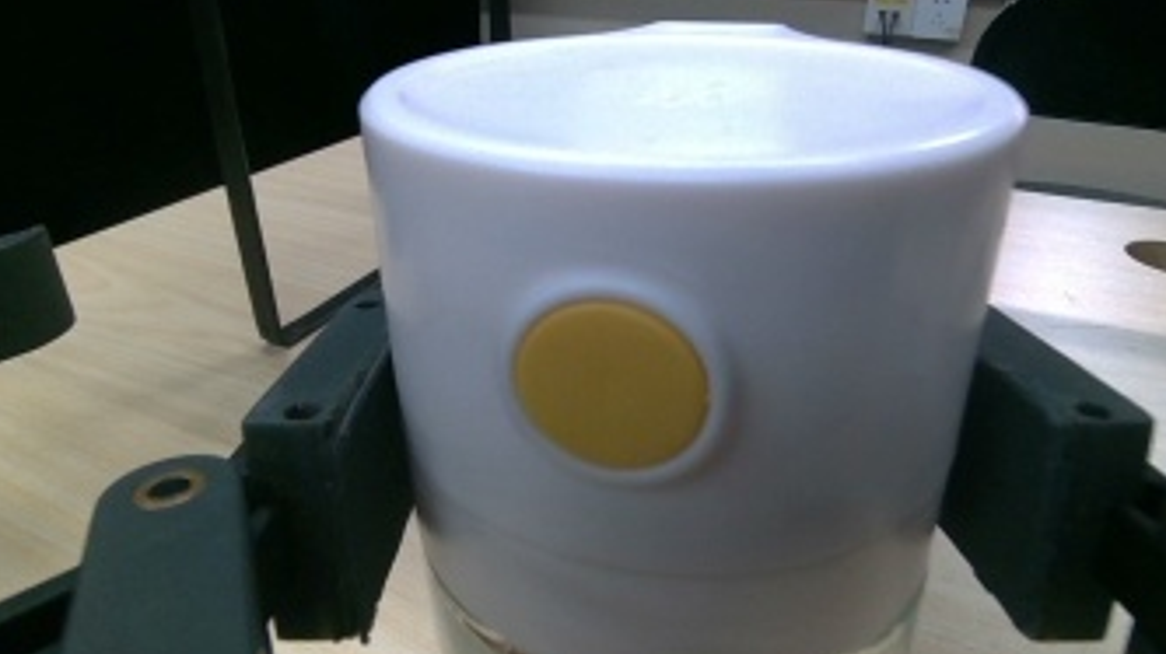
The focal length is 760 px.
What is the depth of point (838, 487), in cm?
6.4
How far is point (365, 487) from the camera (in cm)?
7.5
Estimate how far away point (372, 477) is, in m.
0.077
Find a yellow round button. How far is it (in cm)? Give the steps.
Pixel: (607, 372)
Endpoints: (516, 384), (705, 384)
Apparent size = 705 − 516 = 189 px
Actual size ≈ 1.5 cm
Distance = focal length × actual size / apparent size = 760 × 1.5 / 189 = 6.0 cm
